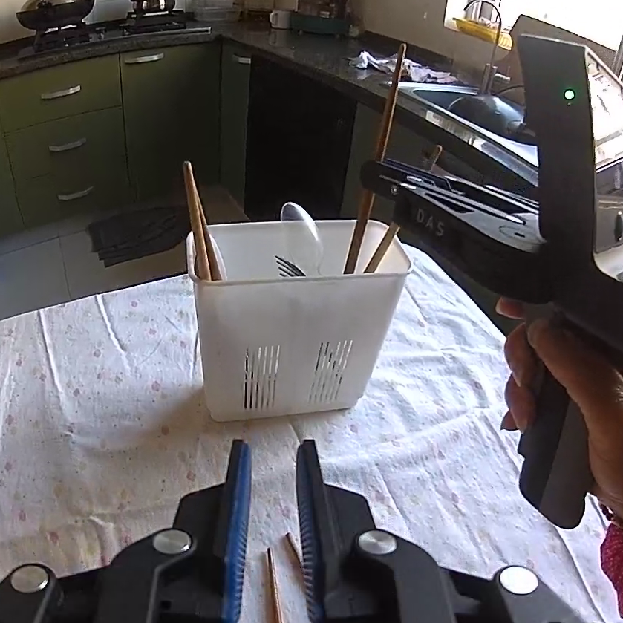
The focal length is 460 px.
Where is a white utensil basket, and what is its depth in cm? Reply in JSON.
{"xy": [286, 346], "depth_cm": 32.2}
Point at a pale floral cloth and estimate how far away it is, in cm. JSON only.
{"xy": [80, 430], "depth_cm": 36.8}
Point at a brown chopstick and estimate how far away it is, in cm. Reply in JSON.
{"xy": [278, 614], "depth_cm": 27.4}
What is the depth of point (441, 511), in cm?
33.7
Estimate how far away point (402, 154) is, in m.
0.89
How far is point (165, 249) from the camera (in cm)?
176.9
